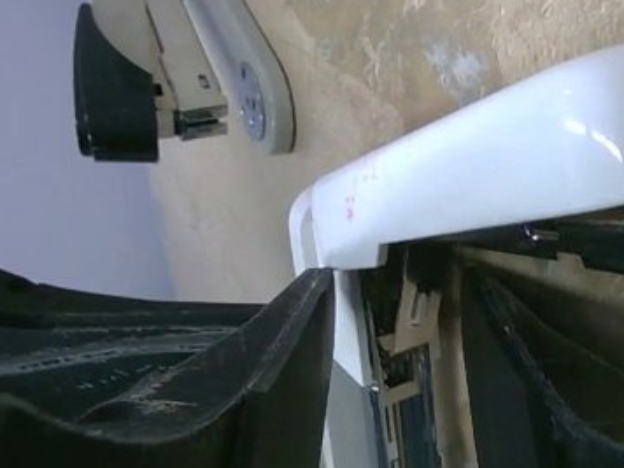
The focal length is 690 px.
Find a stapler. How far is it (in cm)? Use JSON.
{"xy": [169, 34], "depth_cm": 24.7}
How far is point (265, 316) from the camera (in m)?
0.112
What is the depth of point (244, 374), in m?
0.087
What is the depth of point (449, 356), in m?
0.171
